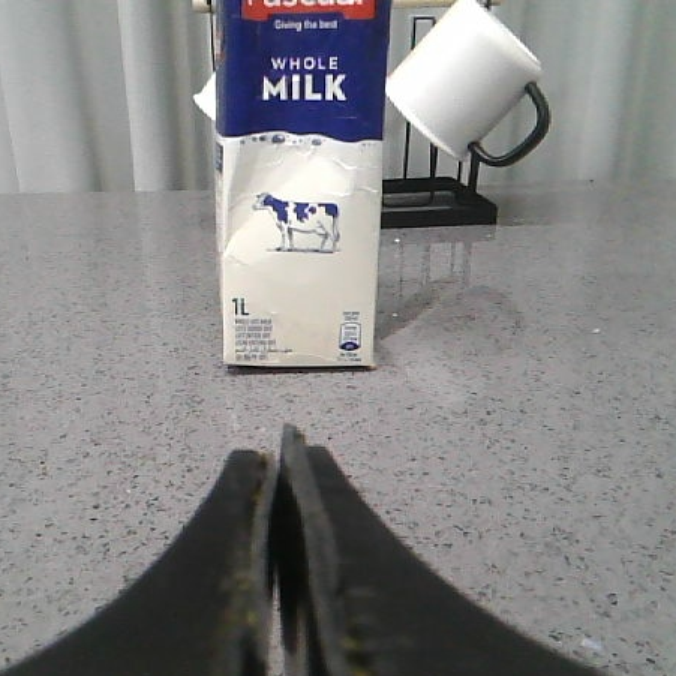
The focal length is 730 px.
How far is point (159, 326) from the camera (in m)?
0.419
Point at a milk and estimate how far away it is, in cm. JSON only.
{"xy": [300, 63], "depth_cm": 30.5}
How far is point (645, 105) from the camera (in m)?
0.735
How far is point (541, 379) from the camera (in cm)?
34.3
